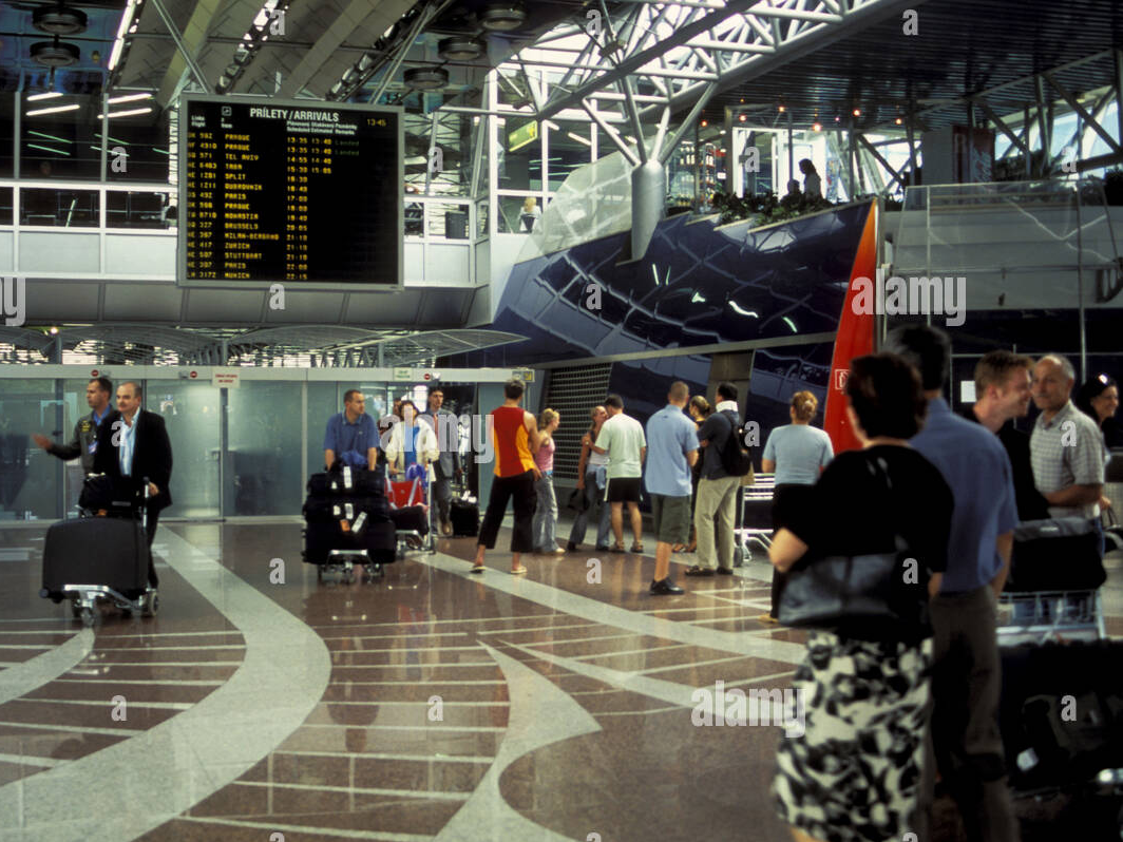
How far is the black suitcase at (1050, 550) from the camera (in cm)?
455.5
